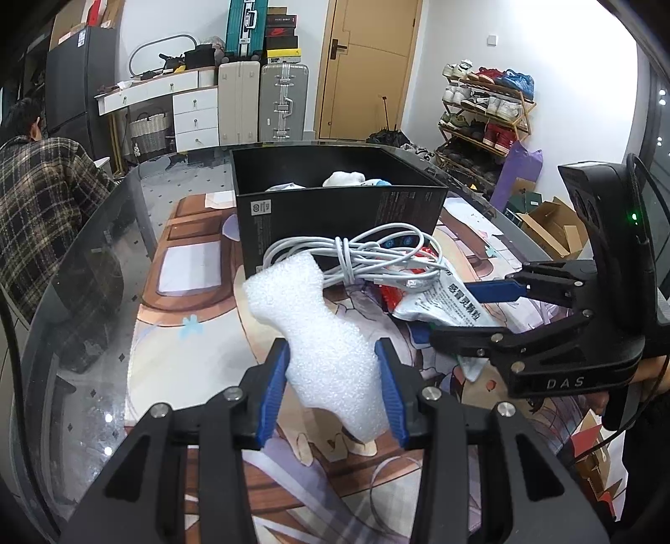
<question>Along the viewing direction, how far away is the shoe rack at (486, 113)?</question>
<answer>Around 1129 mm.</answer>
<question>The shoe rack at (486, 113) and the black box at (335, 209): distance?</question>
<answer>Estimated: 1647 mm.</answer>
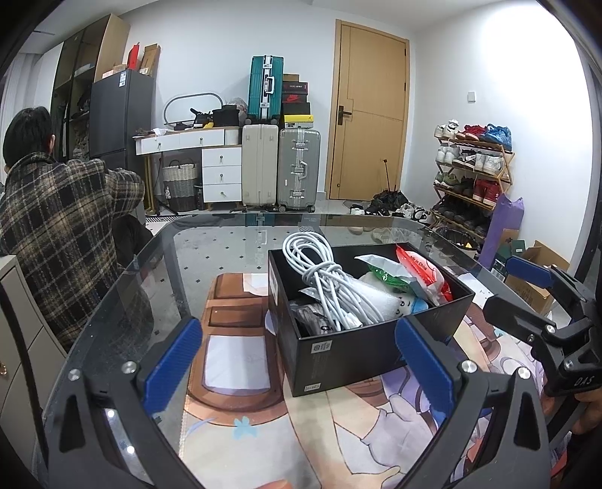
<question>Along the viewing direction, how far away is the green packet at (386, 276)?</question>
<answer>Around 213 mm.</answer>
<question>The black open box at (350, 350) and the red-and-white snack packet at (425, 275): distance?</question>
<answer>Estimated: 113 mm.</answer>
